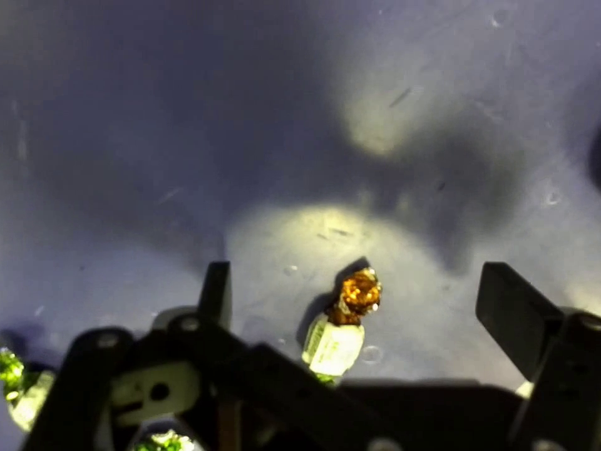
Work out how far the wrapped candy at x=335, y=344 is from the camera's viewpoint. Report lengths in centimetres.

16.7 centimetres

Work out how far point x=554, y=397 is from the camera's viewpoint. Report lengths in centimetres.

8.6 centimetres

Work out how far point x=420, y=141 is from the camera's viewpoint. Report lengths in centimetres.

15.6 centimetres

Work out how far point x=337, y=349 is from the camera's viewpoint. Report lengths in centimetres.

16.8 centimetres

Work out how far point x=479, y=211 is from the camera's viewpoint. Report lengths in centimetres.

16.8 centimetres

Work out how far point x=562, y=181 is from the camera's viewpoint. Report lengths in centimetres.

16.8 centimetres

